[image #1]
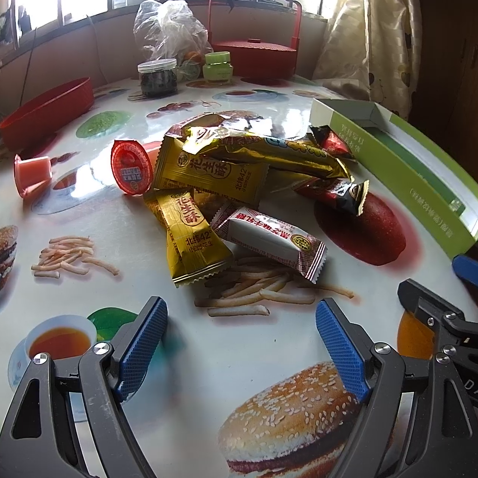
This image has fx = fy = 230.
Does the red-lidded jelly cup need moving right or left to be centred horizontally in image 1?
Right
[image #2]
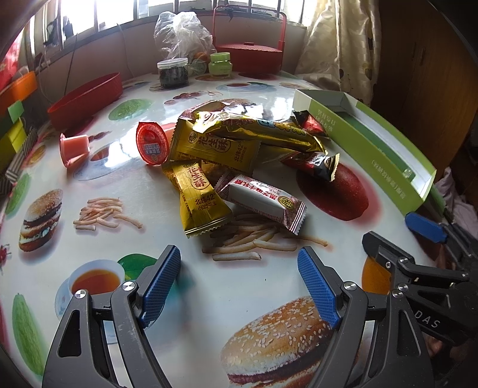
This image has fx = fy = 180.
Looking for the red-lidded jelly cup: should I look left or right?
Left
